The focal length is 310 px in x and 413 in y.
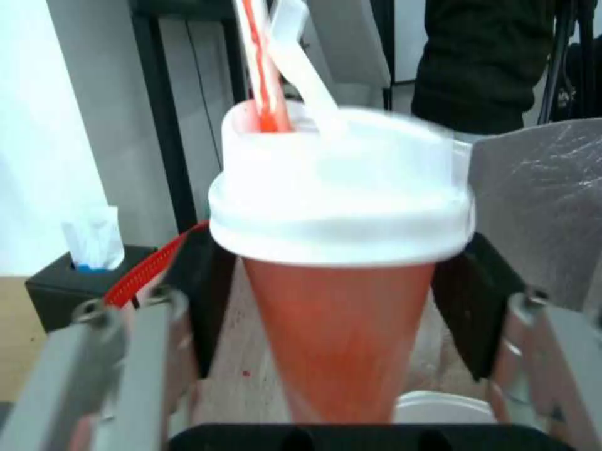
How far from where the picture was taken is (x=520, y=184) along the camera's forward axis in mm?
221

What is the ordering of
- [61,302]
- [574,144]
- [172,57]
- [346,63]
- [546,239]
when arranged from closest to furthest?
[574,144] → [546,239] → [61,302] → [172,57] → [346,63]

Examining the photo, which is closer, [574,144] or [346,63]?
[574,144]

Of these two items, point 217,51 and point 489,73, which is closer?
point 489,73

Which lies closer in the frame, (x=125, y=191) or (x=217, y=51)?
(x=125, y=191)

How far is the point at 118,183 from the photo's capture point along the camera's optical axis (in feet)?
2.309

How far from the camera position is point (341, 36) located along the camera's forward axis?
1590 mm

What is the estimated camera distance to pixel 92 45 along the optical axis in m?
0.631

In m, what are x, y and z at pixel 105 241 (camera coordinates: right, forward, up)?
(-0.359, 0.563, -0.019)

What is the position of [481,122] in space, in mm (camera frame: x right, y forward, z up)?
(498, 839, 217)

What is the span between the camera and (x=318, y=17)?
5.363 ft

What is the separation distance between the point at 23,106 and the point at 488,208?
835 millimetres

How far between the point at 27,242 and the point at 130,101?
0.368 m

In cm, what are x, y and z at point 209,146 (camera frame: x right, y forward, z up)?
(-28.7, 96.6, 19.2)

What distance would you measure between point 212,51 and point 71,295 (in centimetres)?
72.7

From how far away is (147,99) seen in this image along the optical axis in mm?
775

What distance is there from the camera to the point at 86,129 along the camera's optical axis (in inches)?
24.52

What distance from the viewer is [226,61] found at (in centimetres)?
111.2

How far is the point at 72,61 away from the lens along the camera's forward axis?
0.594 meters

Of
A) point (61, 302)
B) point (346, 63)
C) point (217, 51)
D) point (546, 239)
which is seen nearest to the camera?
point (546, 239)

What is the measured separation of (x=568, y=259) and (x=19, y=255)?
3.476 ft

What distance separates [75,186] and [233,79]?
2.117 ft

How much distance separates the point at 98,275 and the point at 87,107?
0.271 metres
